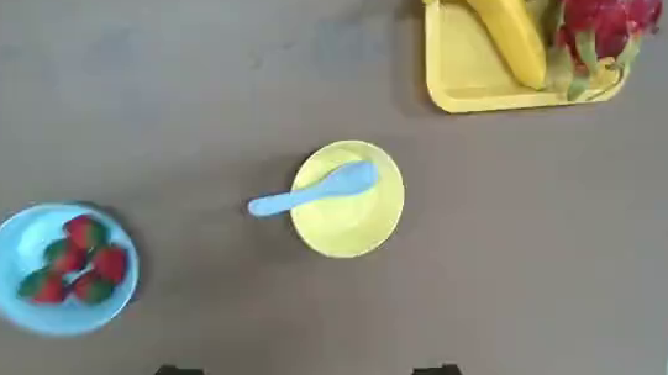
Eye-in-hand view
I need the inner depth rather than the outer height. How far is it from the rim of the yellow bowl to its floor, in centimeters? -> 4.2 centimetres
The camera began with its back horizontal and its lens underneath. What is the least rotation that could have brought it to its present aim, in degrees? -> 20 deg
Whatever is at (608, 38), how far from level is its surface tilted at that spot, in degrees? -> 29 deg
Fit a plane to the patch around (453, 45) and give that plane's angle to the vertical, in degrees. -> 89 deg
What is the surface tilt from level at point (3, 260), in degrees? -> 66 deg
